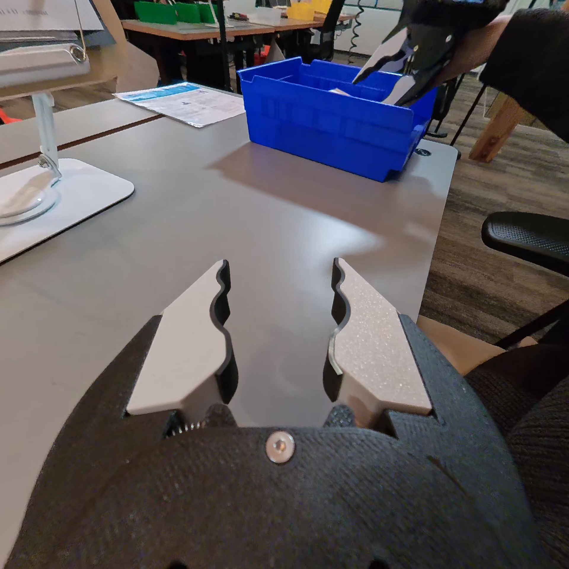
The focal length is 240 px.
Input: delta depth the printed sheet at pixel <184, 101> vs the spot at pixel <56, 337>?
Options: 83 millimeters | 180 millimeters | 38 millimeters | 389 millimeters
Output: 389 millimeters
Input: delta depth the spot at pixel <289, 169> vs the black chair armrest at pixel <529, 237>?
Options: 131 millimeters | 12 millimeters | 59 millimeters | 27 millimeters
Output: 131 millimeters
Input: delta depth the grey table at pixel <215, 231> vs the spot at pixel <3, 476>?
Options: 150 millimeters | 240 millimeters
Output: 150 millimeters
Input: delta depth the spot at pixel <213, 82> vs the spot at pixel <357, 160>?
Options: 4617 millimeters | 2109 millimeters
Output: 2109 millimeters
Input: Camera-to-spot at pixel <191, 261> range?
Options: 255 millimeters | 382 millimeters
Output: 255 millimeters
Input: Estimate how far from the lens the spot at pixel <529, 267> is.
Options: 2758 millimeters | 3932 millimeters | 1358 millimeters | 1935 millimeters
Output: 1358 millimeters
